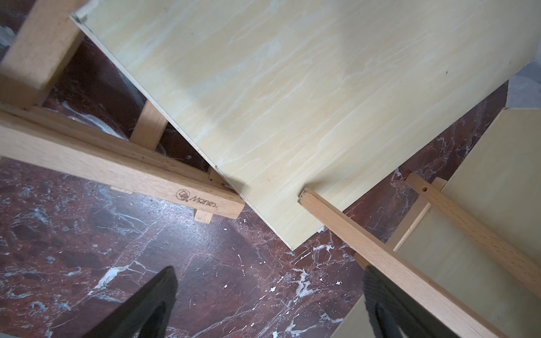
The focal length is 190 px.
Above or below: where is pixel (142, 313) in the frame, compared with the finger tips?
below
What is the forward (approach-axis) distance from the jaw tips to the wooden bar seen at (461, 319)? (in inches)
0.8
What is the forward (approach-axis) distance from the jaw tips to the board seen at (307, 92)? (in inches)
4.8
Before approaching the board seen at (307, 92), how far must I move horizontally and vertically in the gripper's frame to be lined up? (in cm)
3.5 to the right / 6.8 up
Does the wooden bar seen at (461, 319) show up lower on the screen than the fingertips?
yes
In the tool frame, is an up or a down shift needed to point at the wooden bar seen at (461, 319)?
down
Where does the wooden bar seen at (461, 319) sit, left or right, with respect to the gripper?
right
